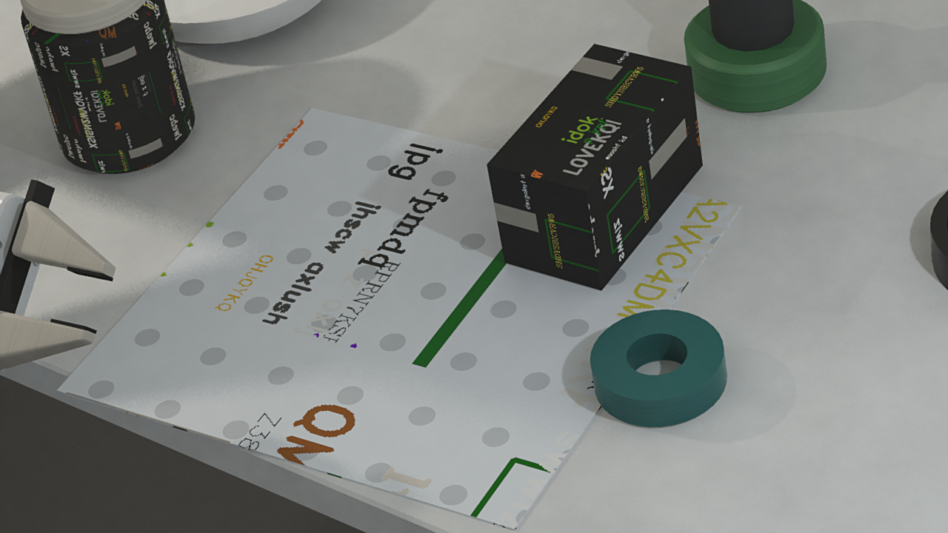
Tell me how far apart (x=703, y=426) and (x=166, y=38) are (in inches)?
16.79

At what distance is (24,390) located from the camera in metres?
2.762

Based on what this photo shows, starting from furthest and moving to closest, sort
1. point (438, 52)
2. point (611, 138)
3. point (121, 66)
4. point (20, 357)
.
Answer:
point (438, 52), point (121, 66), point (611, 138), point (20, 357)

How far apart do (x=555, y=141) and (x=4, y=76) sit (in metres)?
0.436

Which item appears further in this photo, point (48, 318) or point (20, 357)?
point (48, 318)

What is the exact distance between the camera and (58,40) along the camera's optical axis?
5.055 ft

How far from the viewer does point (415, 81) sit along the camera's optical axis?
163.3 centimetres

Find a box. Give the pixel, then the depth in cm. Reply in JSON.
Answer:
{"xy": [596, 166], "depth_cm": 142.2}

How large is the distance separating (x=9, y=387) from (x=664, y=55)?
1326mm

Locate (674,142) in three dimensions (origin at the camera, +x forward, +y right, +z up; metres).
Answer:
(1.485, 0.112, 0.070)

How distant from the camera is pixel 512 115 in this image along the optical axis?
1592mm

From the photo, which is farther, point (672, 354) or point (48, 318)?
point (48, 318)

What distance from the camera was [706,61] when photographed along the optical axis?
5.081 feet

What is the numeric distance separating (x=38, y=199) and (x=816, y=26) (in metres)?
0.478

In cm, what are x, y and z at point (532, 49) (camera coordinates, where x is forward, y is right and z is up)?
(164.0, 3.6, 13.4)

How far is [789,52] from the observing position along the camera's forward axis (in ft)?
5.050

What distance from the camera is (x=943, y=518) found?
4.234 ft

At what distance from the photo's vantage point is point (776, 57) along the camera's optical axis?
5.046ft
